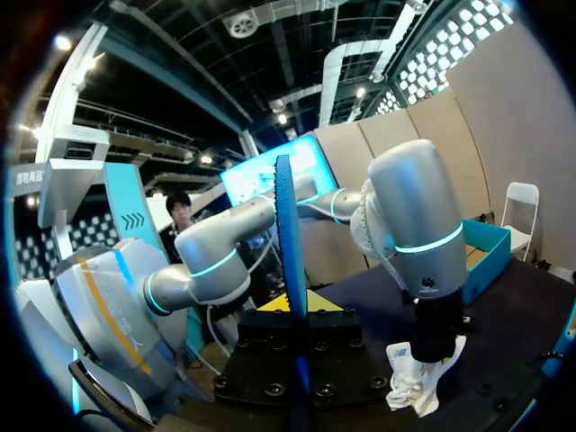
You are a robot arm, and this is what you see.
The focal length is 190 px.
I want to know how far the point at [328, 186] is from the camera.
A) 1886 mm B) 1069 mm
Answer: A
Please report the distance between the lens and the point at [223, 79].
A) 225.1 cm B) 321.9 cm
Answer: B
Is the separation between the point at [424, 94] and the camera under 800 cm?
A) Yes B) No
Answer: A
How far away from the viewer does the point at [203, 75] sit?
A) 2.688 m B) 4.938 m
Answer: A
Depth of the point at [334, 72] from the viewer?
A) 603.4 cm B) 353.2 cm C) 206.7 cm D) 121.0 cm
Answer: B
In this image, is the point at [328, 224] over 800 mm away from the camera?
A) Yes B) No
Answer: A
